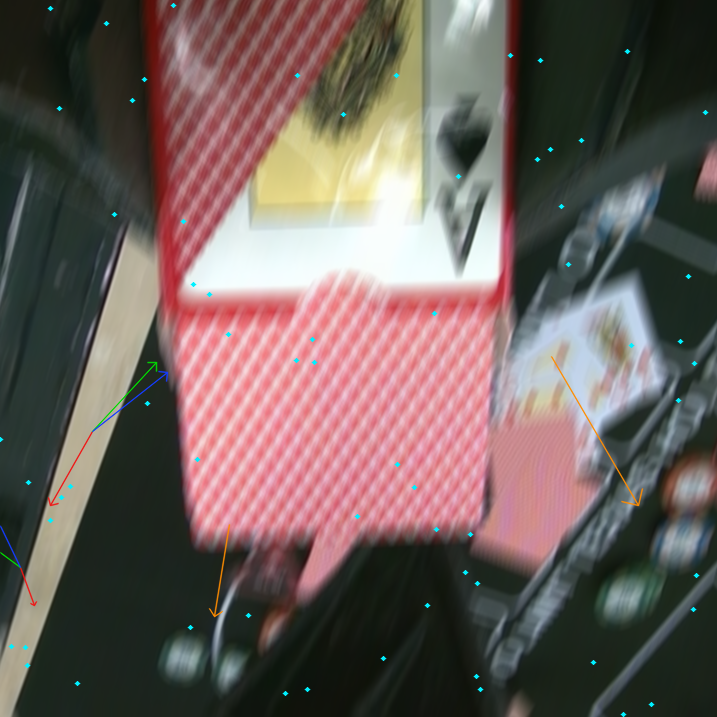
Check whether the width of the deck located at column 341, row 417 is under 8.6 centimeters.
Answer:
Yes.
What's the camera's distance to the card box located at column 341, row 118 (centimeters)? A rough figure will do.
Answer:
11 centimeters.
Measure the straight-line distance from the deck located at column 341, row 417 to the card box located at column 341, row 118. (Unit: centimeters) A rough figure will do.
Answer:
5 centimeters.
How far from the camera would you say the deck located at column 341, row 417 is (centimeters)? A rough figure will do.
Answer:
13 centimeters.
